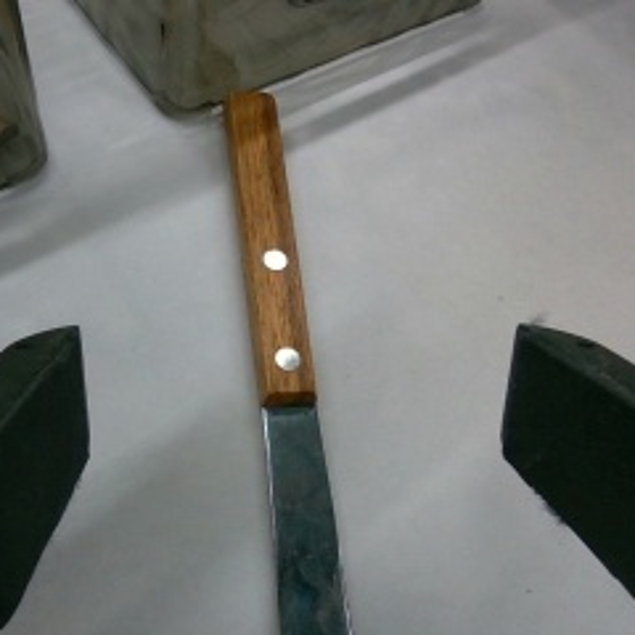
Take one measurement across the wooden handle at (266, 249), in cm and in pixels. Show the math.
Real size ≈ 1.3 cm
Edges: (245, 252), (295, 245)
Apparent size = √((295 − 245)² + (252 − 245)²) = 50 px
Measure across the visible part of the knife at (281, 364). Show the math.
Real size ≈ 1.3 cm
Edges: (258, 368), (313, 360)
Apparent size = √((313 − 258)² + (368 − 360)²) = 56 px
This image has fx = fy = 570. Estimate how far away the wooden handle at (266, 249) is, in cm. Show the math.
Distance from the camera = focal length × real size / apparent size = 570 × 1.3 / 50 = 14.8 cm
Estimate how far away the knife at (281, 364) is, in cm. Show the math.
Distance from the camera = focal length × real size / apparent size = 570 × 1.3 / 56 = 13.2 cm
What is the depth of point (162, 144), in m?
0.171
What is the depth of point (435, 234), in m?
0.170
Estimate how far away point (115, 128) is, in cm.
17.1
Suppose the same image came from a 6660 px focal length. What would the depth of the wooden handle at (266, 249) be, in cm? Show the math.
Distance from the camera = focal length × real size / apparent size = 6660 × 1.3 / 50 = 173.2 cm
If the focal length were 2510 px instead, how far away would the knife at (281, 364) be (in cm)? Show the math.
Distance from the camera = focal length × real size / apparent size = 2510 × 1.3 / 56 = 58.3 cm
